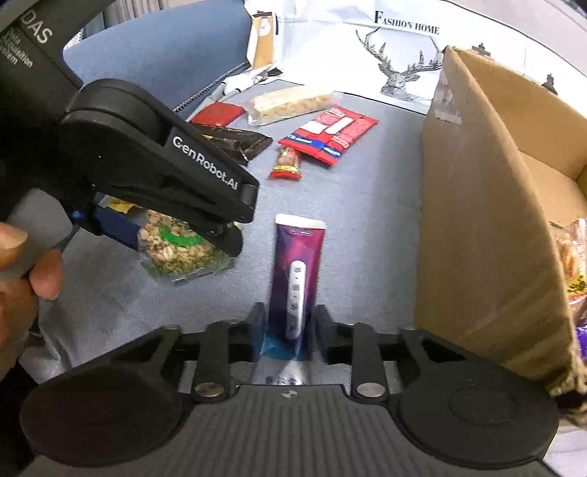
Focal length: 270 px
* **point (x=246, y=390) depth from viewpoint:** 57 mm.
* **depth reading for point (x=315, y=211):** 235 mm.
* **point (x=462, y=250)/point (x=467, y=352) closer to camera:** Point (x=467, y=352).
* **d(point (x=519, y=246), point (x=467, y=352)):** 41 mm.
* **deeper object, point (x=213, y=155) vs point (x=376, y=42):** Point (x=376, y=42).
